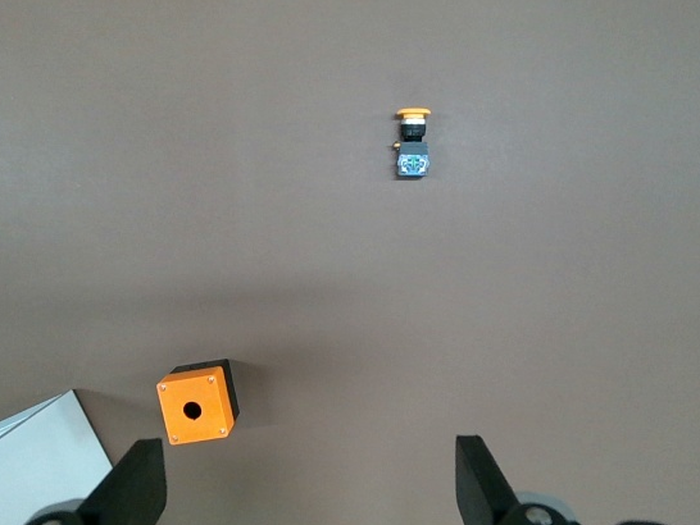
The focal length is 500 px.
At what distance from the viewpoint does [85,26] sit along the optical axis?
0.59m

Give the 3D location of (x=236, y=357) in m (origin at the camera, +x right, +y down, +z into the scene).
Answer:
(-0.145, 0.122, 0.633)

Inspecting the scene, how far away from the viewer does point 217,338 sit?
2.066 ft

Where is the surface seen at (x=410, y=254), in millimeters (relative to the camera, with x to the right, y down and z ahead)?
(75, -10, 615)

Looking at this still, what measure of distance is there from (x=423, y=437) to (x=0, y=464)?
471 mm

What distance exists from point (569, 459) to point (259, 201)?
1.703 ft

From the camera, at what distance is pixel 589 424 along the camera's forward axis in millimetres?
639

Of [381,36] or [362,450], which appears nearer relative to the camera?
[381,36]

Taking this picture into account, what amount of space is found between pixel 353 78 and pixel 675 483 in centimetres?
66.3

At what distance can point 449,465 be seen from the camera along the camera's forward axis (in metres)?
0.65

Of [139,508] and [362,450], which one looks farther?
[362,450]

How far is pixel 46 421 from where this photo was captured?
56.5 centimetres

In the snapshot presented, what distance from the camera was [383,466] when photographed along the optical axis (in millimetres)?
649

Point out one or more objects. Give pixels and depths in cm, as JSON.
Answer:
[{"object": "orange-yellow capped button", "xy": [412, 144], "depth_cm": 57.2}]

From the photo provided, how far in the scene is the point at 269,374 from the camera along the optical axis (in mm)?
635

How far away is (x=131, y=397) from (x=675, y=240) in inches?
28.14

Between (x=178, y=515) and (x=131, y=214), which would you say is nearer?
(x=131, y=214)

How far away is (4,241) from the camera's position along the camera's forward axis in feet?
2.02
